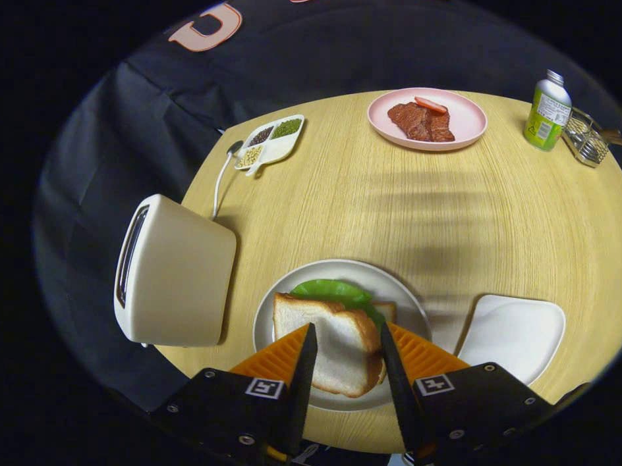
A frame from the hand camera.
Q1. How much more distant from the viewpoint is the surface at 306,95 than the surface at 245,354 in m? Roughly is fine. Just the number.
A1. 0.31

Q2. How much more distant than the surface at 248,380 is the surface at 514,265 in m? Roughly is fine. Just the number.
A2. 0.09

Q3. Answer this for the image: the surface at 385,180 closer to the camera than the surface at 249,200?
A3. yes

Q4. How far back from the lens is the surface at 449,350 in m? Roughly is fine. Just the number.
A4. 0.16

